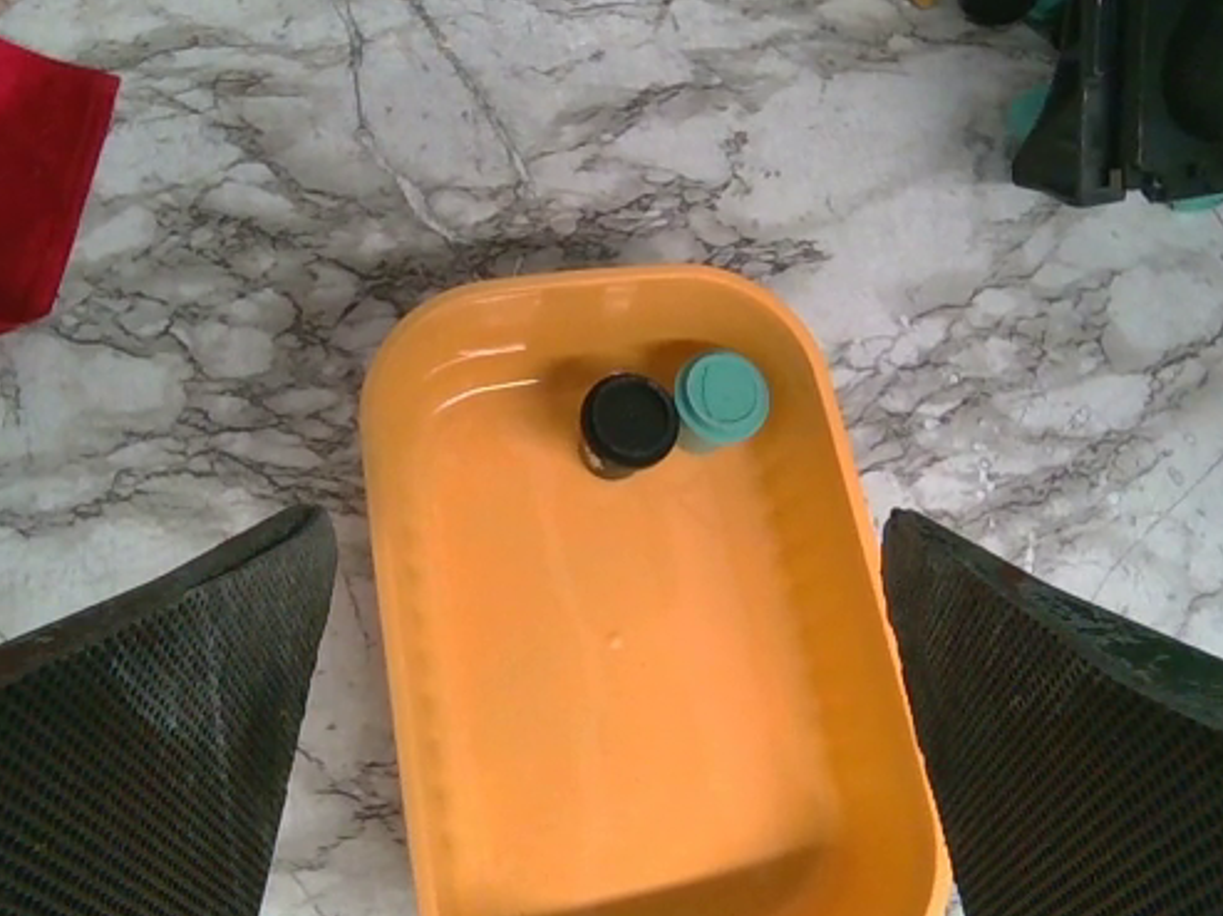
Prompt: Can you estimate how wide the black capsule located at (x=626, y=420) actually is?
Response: It measures about 0.035 m.

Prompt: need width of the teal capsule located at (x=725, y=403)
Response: Just about 0.035 m.

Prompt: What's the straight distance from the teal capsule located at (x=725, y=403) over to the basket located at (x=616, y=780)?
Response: I get 0.141 m.

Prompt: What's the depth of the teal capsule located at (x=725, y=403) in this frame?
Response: Maybe 0.358 m.

